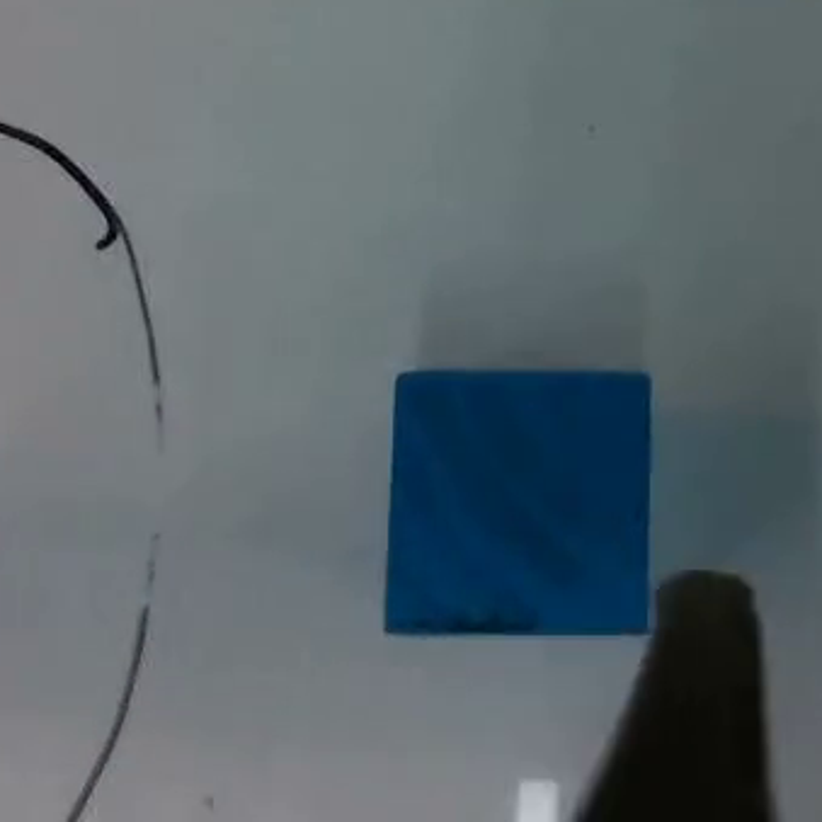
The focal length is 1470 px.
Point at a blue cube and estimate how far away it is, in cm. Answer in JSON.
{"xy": [520, 498], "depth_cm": 27.7}
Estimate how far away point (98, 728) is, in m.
0.316
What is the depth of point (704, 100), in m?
0.350
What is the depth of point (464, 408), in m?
0.281
